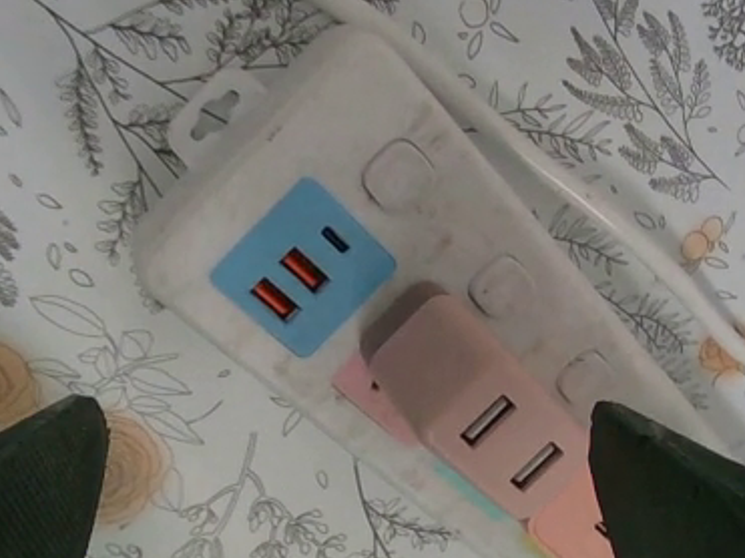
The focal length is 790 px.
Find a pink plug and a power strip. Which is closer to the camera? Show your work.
Pink plug: pixel (472, 404), depth ≈ 16.0 cm
Power strip: pixel (348, 187), depth ≈ 18.3 cm
Comparison: 16.0 < 18.3
Closer: pink plug
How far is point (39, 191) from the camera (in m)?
0.194
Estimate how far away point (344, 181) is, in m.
0.182
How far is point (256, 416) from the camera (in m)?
0.235
